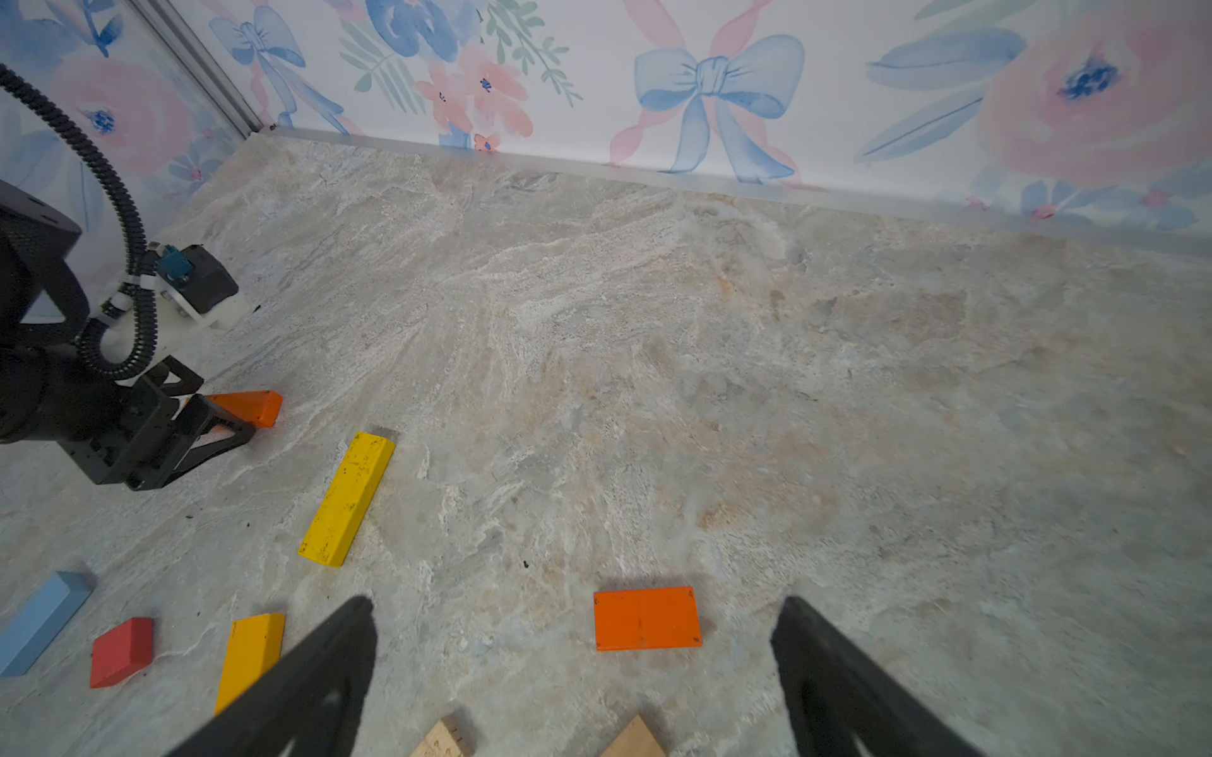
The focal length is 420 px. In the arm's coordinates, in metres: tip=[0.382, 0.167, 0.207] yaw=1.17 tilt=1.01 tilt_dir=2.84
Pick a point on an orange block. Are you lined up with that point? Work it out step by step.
Orange block: at (650, 619)
Going straight down, the gripper lands at: (627, 640)
Gap right in the image ≈ 0.014 m
Gap up in the image ≈ 0.010 m
Image right, in the arm's axes = (cos(yaw), sin(yaw)) = (cos(1.17), sin(1.17)) = (0.390, 0.921)
Image up, in the arm's axes = (-sin(yaw), cos(yaw)) = (-0.921, 0.390)
Move = gap right × image right + gap up × image up = 0.014 × (0.390, 0.921) + 0.010 × (-0.921, 0.390) = (-0.004, 0.017) m
Target = tip + move = (0.382, 0.167) + (-0.004, 0.017) = (0.378, 0.184) m
Distance to move = √((-0.004)² + 0.017²) = 0.017 m
Lined up (within 0.02 m)? 0.017 < 0.02, so yes
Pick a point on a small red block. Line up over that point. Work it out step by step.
Small red block: at (124, 648)
Going straight down, the gripper lands at: (627, 640)
Gap right in the image ≈ -0.348 m
Gap up in the image ≈ -0.007 m
Image right, in the arm's axes = (cos(yaw), sin(yaw)) = (cos(1.17), sin(1.17)) = (0.390, 0.921)
Image up, in the arm's axes = (-sin(yaw), cos(yaw)) = (-0.921, 0.390)
Move = gap right × image right + gap up × image up = -0.348 × (0.390, 0.921) + (-0.007) × (-0.921, 0.390) = (-0.129, -0.323) m
Target = tip + move = (0.382, 0.167) + (-0.129, -0.323) = (0.253, -0.156) m
Distance to move = √((-0.129)² + (-0.323)²) = 0.348 m
Lined up before moving (within 0.02 m)? 0.348 ≥ 0.02, so no
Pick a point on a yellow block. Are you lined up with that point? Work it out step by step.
Yellow block: at (355, 482)
Going straight down, the gripper lands at: (627, 640)
Gap right in the image ≈ -0.199 m
Gap up in the image ≈ 0.095 m
Image right, in the arm's axes = (cos(yaw), sin(yaw)) = (cos(1.17), sin(1.17)) = (0.390, 0.921)
Image up, in the arm's axes = (-sin(yaw), cos(yaw)) = (-0.921, 0.390)
Move = gap right × image right + gap up × image up = -0.199 × (0.390, 0.921) + 0.095 × (-0.921, 0.390) = (-0.165, -0.146) m
Target = tip + move = (0.382, 0.167) + (-0.165, -0.146) = (0.217, 0.021) m
Distance to move = √((-0.165)² + (-0.146)²) = 0.220 m
Lined up (within 0.02 m)? 0.220 ≥ 0.02, so no
